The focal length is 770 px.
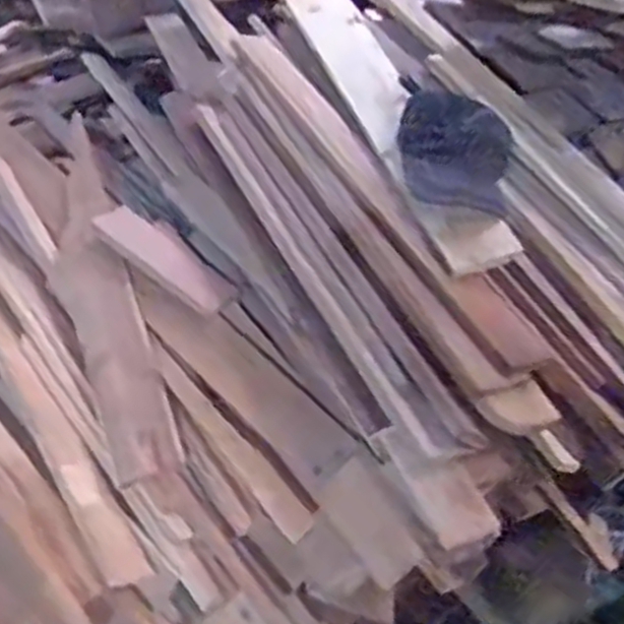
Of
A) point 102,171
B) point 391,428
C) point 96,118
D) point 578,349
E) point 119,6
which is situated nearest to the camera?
point 391,428

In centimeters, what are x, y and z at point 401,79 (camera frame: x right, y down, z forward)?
(13.7, -35.4, 117.7)

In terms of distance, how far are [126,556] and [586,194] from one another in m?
0.82

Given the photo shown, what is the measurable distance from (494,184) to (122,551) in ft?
2.42

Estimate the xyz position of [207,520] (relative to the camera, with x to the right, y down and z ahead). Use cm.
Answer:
(-14.3, 28.6, 105.7)

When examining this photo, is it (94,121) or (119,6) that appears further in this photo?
(94,121)

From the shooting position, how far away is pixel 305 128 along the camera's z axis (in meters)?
1.14

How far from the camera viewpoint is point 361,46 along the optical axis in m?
1.25

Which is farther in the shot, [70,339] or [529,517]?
[70,339]

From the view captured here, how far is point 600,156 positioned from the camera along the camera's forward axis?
3.939 ft

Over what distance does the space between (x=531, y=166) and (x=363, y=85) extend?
282mm

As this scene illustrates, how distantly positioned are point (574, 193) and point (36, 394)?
83.7 centimetres

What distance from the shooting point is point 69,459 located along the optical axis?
1.04 metres

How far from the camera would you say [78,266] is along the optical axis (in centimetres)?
115.6

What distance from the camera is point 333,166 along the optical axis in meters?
1.10

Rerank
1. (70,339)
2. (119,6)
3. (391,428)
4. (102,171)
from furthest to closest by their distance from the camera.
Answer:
(119,6) > (102,171) > (70,339) > (391,428)

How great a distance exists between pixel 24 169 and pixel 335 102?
0.57 m

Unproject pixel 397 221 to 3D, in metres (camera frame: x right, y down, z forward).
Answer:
(0.117, -0.124, 1.054)

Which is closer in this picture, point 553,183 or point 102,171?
point 553,183

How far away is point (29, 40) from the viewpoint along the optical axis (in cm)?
211.2

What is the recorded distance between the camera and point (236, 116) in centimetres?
123.2

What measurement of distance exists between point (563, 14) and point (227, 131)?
56.0 centimetres

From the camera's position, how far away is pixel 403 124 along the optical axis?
43.80 inches
